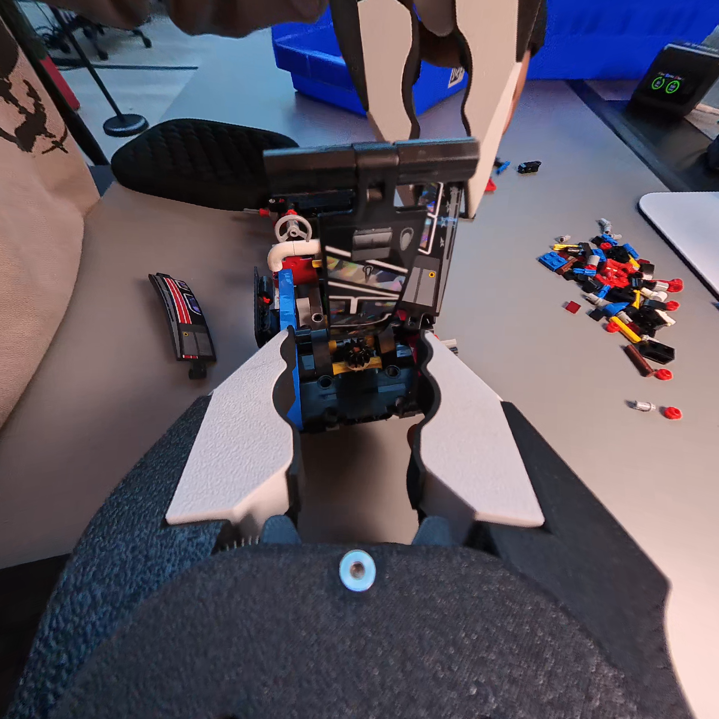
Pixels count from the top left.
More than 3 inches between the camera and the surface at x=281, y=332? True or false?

true

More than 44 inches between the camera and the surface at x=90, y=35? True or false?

true

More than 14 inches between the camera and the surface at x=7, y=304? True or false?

false

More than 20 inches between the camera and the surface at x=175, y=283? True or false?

false

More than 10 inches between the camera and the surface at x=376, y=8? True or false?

false

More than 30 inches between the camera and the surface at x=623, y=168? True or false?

false

